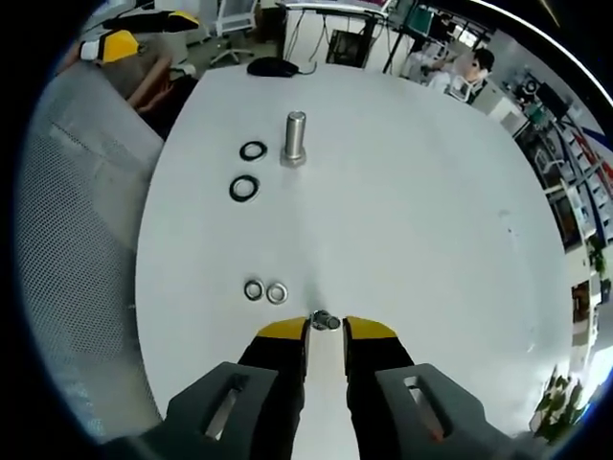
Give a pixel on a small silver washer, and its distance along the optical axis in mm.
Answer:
[277,293], 173 mm

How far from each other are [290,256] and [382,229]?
0.104 m

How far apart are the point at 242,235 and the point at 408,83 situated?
0.574m

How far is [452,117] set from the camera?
0.392 m

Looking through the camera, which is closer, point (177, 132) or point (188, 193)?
point (188, 193)

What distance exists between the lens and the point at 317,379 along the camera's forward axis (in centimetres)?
14.6

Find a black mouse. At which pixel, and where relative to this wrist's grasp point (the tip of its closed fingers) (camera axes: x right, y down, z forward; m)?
[273, 67], offset (-0.107, -0.381, 0.179)

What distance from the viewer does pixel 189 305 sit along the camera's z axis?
0.152 metres

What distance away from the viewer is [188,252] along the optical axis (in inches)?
6.76

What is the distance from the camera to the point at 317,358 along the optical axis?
0.154 m

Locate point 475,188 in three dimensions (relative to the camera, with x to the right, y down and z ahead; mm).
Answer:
(282, -73, 285)

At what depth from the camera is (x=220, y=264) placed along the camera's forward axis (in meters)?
0.174

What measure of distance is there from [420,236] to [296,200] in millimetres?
149

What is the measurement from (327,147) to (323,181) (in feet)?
0.193

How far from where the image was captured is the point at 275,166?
22.7cm

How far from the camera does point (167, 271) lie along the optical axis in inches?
6.27

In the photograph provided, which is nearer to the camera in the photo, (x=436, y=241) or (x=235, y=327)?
(x=235, y=327)

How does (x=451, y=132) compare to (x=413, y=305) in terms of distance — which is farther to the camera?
(x=451, y=132)

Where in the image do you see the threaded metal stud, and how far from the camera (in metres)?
(294, 137), 0.193 metres

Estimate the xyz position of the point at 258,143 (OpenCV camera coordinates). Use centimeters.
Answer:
(-8.0, -10.9, 23.5)
